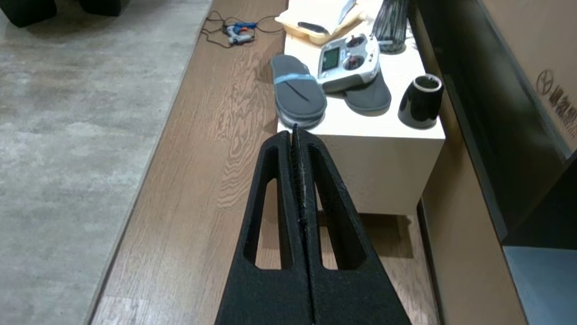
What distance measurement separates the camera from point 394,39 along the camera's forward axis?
1.148 metres

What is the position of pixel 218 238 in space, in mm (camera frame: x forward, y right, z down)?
(1193, -217, 226)

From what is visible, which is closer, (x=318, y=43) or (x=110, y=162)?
(x=318, y=43)

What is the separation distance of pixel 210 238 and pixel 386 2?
2.758ft

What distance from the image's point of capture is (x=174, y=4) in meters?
2.174

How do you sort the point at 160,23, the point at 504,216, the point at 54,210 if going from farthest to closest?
the point at 160,23 → the point at 54,210 → the point at 504,216

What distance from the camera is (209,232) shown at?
120.6 centimetres

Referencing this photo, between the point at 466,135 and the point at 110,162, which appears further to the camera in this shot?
the point at 110,162

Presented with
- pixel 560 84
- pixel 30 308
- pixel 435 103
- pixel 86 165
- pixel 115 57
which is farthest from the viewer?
pixel 115 57

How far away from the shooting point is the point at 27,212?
121.9cm

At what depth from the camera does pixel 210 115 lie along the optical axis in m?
1.567

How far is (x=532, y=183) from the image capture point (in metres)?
0.728

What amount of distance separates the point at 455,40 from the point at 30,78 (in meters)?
1.706

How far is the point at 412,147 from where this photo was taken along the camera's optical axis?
0.961m

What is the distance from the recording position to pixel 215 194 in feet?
4.275

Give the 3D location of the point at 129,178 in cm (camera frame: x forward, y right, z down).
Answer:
(133.1, -54.8, 5.5)

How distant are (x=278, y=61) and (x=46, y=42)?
4.817 ft

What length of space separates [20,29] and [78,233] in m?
1.435

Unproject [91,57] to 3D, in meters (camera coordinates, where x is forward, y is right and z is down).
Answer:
(1.810, -0.938, -0.499)

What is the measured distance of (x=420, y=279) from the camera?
1143 mm

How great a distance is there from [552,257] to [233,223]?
807 mm

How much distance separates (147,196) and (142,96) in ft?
1.766

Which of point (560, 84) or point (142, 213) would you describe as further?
point (142, 213)
